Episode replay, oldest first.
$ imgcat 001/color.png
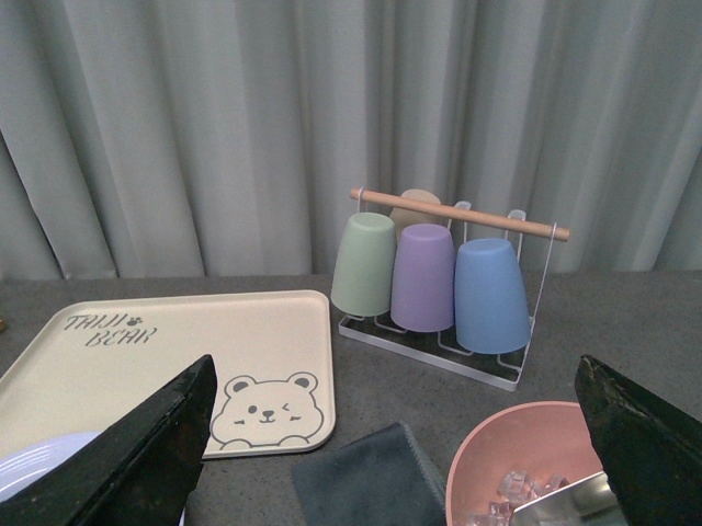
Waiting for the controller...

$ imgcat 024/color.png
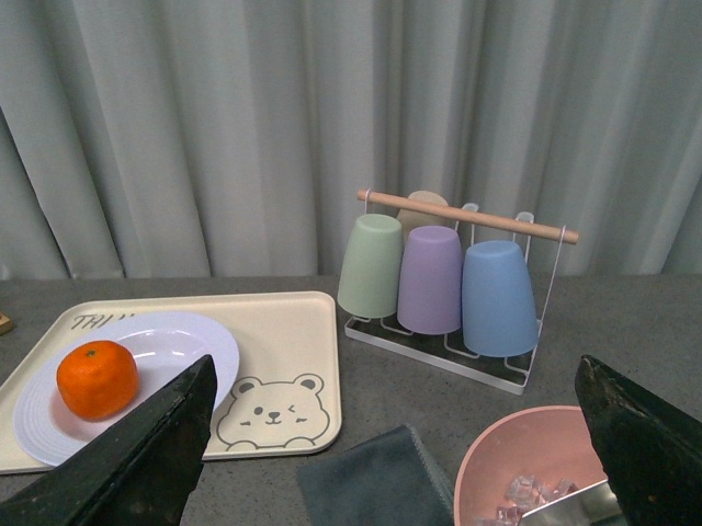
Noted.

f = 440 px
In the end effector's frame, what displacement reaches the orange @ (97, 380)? left 26.3 cm, down 24.3 cm, forward 24.1 cm
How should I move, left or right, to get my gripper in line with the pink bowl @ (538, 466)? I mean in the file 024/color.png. right
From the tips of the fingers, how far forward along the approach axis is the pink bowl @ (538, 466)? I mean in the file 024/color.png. about 15.3 cm
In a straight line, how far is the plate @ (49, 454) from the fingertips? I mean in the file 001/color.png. about 42.6 cm
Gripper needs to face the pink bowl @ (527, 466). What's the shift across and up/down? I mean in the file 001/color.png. right 13.6 cm, down 25.2 cm
